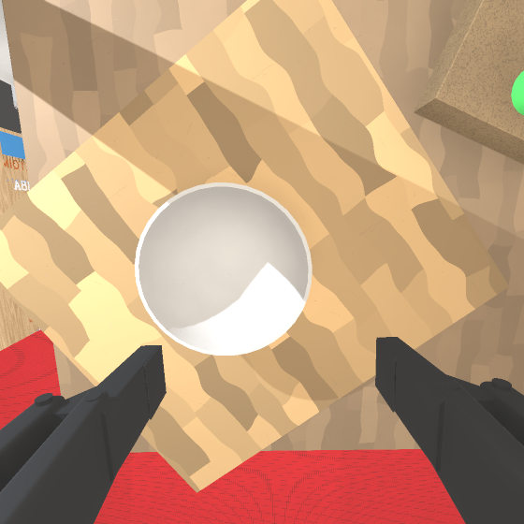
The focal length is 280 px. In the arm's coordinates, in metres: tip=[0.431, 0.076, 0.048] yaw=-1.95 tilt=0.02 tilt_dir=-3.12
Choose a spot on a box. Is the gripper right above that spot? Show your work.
Box: at (481, 77)
Spot straight below the gripper: (264, 284)
Gap right in the image ~ 0.174 m
Gap up in the image ~ 0.165 m
Image right, in the arm's axes = (cos(yaw), sin(yaw)) = (cos(-1.95), sin(-1.95)) = (-0.370, -0.929)
Image up, in the arm's axes = (-sin(yaw), cos(yaw)) = (0.929, -0.370)
Move = gap right * image right + gap up * image up = 0.174 * (-0.370, -0.929) + 0.165 * (0.929, -0.370) = (0.089, -0.223) m
Goal = tip + move = (0.431, 0.076) + (0.089, -0.223) = (0.520, -0.147) m
Length of the move = sqrt(0.089**2 + (-0.223)**2) = 0.240 m
Lined up (within 0.02 m)? 0.240 >= 0.02, so no
